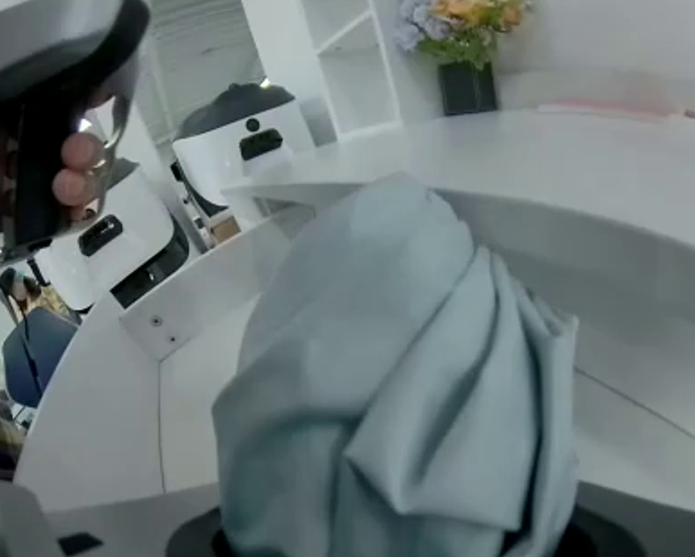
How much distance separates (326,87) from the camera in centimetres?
69.8

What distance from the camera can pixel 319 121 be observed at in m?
1.26

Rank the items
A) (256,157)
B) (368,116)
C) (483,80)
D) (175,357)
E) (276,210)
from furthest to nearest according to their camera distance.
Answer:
(256,157) > (368,116) > (483,80) > (276,210) > (175,357)

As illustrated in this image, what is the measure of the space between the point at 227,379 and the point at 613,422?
0.30 m

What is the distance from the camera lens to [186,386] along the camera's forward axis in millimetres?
259

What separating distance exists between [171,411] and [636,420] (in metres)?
0.37

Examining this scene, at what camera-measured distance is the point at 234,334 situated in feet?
1.00

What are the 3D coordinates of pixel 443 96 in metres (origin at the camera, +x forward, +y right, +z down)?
(0.553, 0.196, -0.423)

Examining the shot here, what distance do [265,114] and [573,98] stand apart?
3.185ft

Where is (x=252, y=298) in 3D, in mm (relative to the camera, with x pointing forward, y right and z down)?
(363, -125, 24)

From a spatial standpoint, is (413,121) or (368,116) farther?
(368,116)

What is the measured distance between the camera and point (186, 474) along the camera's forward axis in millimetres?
167

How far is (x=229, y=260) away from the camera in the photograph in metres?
0.34

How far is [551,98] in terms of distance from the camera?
41.7 cm

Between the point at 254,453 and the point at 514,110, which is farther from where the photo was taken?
the point at 514,110

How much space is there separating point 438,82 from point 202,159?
2.615 ft

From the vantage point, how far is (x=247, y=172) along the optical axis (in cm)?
99.7
